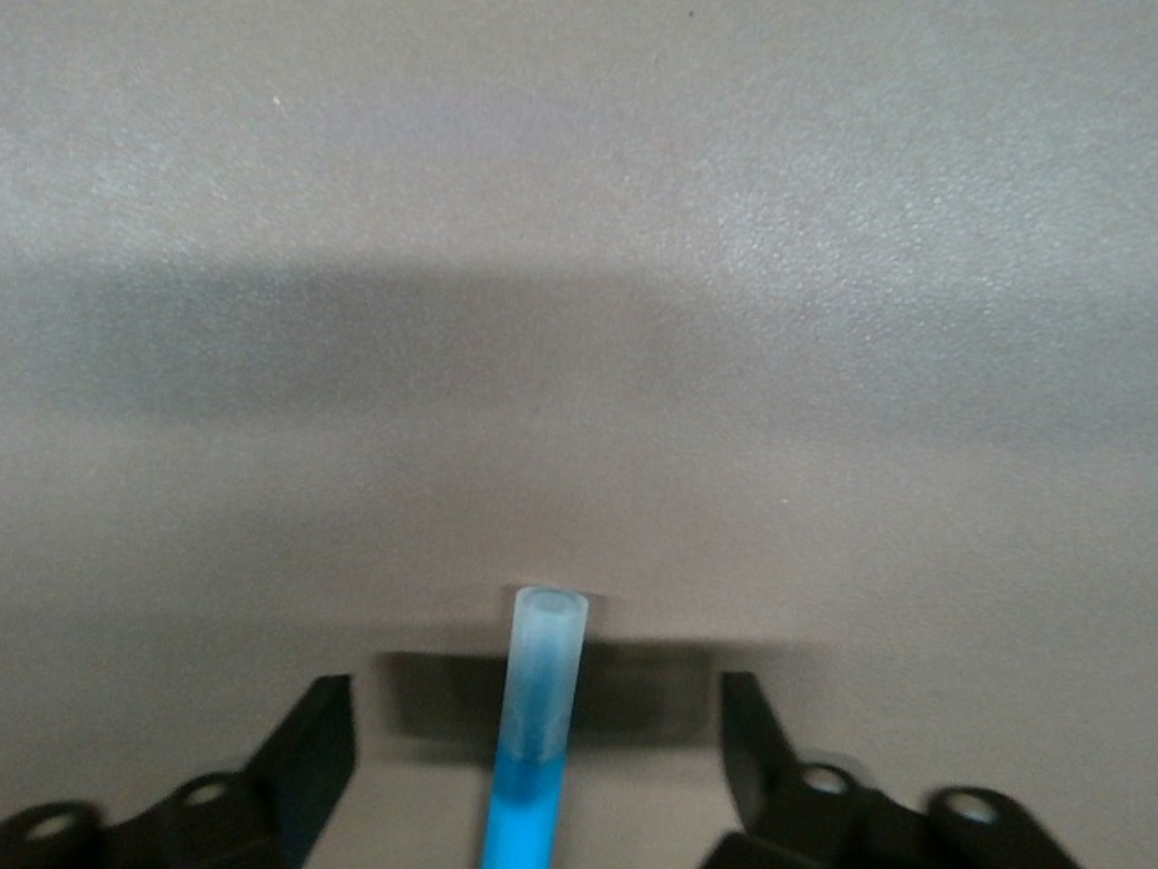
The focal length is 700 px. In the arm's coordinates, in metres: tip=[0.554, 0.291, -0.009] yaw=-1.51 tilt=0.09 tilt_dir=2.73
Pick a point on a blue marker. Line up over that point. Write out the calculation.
Blue marker: pixel (549, 614)
Going straight down, the gripper lands at: (537, 692)
Error right in the image: about 0.004 m
Error up in the image: about 0.024 m
Image right, in the arm's axes = (cos(yaw), sin(yaw)) = (cos(-1.51), sin(-1.51)) = (0.061, -0.998)
Image up, in the arm's axes = (-sin(yaw), cos(yaw)) = (0.998, 0.061)
Move = error right * image right + error up * image up = 0.004 * (0.061, -0.998) + 0.024 * (0.998, 0.061) = (0.024, -0.003) m
Goal = tip + move = (0.554, 0.291) + (0.024, -0.003) = (0.578, 0.288) m
Distance to move = sqrt(0.024^2 + (-0.003)^2) = 0.024 m
Lined up before the move (within 0.02 m)? 0.024 >= 0.02, so no
